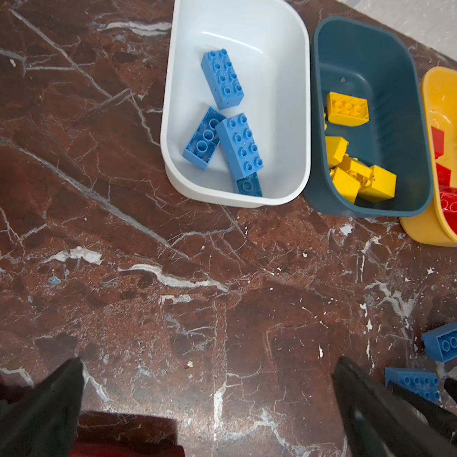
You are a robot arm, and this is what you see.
Swiping on a touchscreen showing this image from the blue brick located at (218, 67) straight over to the yellow brick located at (377, 187), would the swipe go right or left?
Answer:
right
Shifting the blue brick located at (218, 67) which way, right or left in the camera view, would widen the horizontal gap between it and the yellow brick located at (377, 187)?
Answer:
left
